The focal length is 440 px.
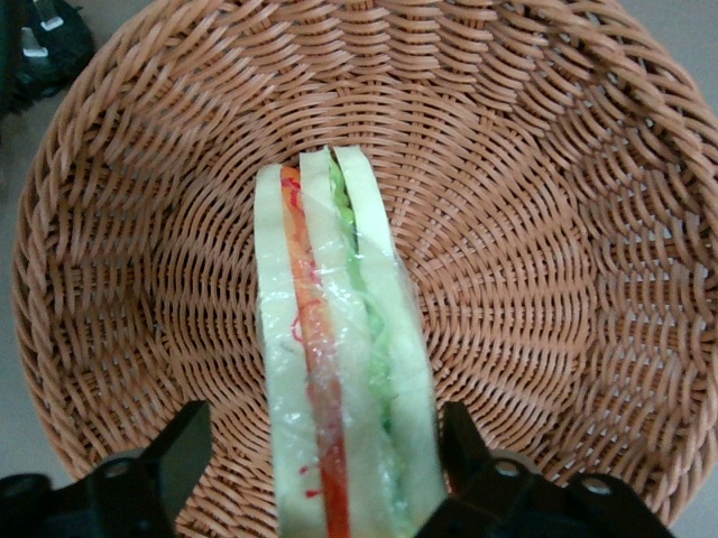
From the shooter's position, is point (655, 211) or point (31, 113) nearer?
point (655, 211)

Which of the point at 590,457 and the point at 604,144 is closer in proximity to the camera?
the point at 604,144

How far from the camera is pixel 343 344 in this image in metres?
0.13

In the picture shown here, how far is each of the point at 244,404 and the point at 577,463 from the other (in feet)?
0.54

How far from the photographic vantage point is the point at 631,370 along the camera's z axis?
0.19 metres

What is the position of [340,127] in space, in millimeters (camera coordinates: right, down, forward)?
(-10, -67, 198)

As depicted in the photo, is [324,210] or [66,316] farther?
[66,316]

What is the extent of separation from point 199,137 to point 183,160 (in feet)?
0.04

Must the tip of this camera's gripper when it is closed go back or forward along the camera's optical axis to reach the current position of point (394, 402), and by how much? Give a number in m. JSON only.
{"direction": "back", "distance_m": 0.040}

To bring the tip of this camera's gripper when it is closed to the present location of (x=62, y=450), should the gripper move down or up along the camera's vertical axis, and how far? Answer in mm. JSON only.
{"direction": "down", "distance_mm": 24}

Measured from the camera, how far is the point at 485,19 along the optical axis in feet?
0.51

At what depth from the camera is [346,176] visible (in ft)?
0.56

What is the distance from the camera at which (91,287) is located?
195 millimetres

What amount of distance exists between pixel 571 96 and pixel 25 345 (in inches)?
9.60

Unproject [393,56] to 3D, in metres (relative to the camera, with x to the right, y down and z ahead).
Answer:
(0.013, -0.092, 0.182)

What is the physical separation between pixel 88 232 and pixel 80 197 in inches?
0.60

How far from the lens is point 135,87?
6.46 inches

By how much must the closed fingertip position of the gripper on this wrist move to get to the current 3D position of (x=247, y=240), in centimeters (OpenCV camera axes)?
(-4.3, -6.9, 4.5)

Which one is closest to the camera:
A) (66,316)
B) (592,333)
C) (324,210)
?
(324,210)

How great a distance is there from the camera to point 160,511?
0.284 ft

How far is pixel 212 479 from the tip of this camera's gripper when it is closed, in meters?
0.10

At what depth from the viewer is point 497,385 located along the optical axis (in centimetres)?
21.3

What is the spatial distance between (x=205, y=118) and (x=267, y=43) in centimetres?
4.3

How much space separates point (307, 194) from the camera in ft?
0.55

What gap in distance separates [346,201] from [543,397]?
139 mm

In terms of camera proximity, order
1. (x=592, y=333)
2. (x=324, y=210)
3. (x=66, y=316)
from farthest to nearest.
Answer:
(x=592, y=333)
(x=66, y=316)
(x=324, y=210)

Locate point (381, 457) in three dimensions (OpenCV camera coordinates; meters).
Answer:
(0.005, 0.049, 0.116)
